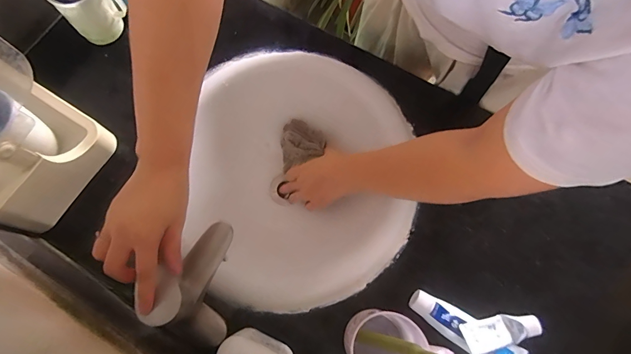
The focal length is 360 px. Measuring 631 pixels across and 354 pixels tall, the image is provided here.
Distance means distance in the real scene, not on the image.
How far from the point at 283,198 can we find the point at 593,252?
1.607 ft

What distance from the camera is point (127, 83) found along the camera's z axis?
61.7 centimetres

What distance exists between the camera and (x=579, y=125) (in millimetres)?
239

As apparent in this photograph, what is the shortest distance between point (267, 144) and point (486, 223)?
0.387m

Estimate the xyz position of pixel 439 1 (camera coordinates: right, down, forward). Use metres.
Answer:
(0.121, -0.173, 0.367)

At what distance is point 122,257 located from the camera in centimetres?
35.5

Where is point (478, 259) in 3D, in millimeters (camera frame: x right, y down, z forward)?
(233, 119, 529)

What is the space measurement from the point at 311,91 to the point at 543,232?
424mm

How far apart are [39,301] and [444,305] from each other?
0.479m

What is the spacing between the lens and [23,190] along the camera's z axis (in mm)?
445

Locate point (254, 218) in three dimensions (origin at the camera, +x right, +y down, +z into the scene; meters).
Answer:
(-0.115, 0.077, 0.653)

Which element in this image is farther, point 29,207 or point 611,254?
point 611,254

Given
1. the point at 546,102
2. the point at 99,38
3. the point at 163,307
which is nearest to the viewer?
the point at 546,102

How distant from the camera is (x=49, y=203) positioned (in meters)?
0.495

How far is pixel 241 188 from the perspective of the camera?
2.154ft

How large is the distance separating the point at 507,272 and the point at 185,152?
459mm

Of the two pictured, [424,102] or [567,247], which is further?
[424,102]

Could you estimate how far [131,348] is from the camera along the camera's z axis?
0.376m

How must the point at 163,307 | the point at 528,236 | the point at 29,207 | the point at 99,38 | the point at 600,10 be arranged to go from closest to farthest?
the point at 600,10 < the point at 163,307 < the point at 29,207 < the point at 528,236 < the point at 99,38

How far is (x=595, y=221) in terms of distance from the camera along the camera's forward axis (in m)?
0.555

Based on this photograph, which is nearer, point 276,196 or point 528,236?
point 528,236

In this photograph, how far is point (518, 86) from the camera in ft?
1.755

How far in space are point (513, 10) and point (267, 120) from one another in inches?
17.93
